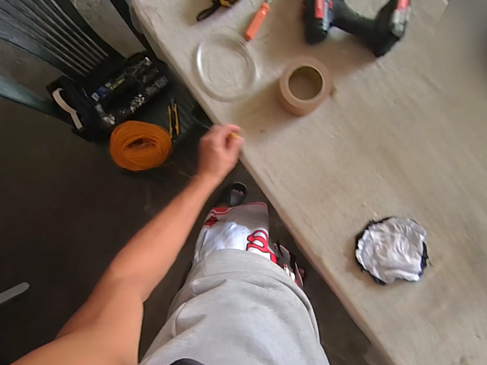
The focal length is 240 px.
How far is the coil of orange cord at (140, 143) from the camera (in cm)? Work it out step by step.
Edges: (109, 145), (172, 145)
True size ≈ 22.8 cm
Size in pixels = 172 - 109 = 63 px
Depth = focal length * true size / size in pixels = 240 * 22.8 / 63 = 86.9 cm
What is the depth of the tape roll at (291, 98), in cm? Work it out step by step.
Edges: (304, 56), (304, 115)
True size ≈ 13.2 cm
Size in pixels = 115 - 56 = 59 px
Depth = focal length * true size / size in pixels = 240 * 13.2 / 59 = 53.7 cm
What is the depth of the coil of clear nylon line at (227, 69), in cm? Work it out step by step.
Edges: (225, 33), (225, 102)
True size ≈ 15.9 cm
Size in pixels = 102 - 33 = 69 px
Depth = focal length * true size / size in pixels = 240 * 15.9 / 69 = 55.3 cm
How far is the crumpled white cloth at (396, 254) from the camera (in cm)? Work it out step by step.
Edges: (355, 250), (427, 250)
True size ≈ 16.3 cm
Size in pixels = 427 - 355 = 72 px
Depth = focal length * true size / size in pixels = 240 * 16.3 / 72 = 54.3 cm
